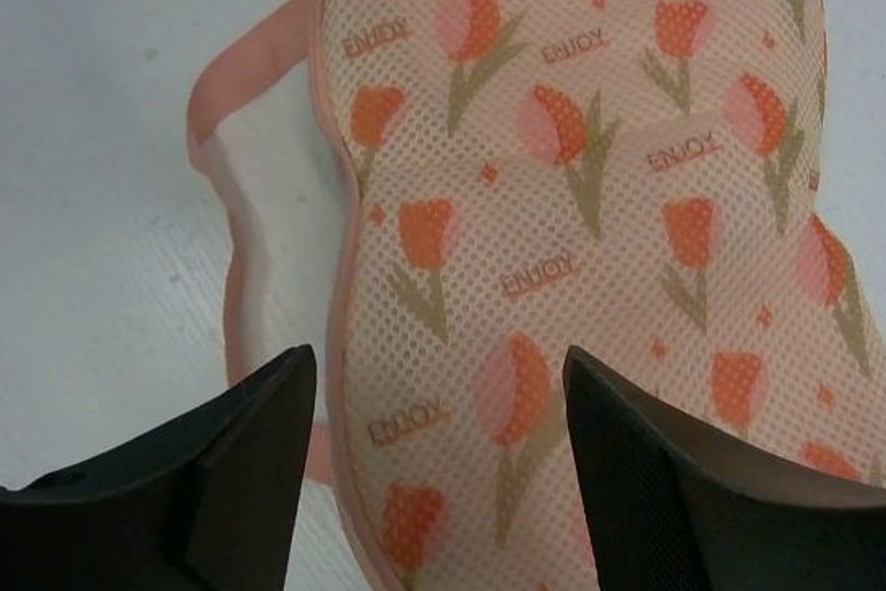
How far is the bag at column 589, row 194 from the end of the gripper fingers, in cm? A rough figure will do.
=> About 7cm.
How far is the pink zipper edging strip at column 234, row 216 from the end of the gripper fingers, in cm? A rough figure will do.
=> About 12cm.
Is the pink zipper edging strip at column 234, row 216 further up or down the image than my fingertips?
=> Up.
